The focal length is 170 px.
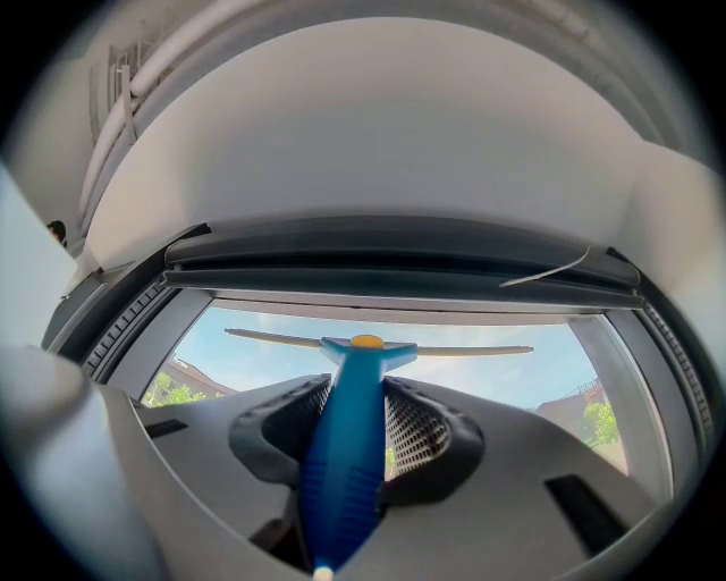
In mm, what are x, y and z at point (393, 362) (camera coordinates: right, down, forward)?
(27, 53, 123)

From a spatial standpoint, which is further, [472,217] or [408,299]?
[472,217]

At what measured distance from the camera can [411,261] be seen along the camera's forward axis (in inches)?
5.13

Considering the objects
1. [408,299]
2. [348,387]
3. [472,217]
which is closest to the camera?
[348,387]

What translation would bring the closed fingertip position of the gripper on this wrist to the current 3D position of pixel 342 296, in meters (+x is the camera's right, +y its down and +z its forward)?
(-0.005, -0.050, 0.022)

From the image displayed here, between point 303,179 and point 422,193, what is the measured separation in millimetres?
163

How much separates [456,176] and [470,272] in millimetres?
152

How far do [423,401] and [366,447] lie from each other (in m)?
0.03

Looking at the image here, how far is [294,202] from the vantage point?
0.743 feet

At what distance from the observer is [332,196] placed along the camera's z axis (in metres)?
0.22

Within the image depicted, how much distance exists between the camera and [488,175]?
0.17 meters

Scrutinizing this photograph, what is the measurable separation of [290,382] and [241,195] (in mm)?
292

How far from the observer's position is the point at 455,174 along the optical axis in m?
0.17

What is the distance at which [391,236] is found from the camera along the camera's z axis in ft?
0.45

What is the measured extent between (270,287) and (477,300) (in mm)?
165

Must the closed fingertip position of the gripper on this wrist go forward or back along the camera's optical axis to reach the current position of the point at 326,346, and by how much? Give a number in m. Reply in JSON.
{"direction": "forward", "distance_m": 0.036}

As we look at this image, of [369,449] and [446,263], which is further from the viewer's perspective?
[446,263]

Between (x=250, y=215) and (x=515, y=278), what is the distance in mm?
356

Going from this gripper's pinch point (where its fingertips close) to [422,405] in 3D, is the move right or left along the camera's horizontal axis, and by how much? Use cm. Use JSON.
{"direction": "right", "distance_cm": 3.6}

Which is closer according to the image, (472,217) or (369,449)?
(369,449)

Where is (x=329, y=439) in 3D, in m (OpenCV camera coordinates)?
(-0.013, 0.068, 0.064)

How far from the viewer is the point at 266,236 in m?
0.15

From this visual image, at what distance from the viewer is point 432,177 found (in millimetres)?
184

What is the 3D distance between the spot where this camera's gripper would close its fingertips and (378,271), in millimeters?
75

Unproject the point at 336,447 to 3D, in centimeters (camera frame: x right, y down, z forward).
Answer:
(-0.9, 6.9, 6.1)

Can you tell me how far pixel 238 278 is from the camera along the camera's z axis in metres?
0.14

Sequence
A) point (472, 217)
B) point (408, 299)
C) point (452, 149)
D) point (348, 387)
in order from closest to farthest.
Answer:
point (348, 387) < point (408, 299) < point (452, 149) < point (472, 217)
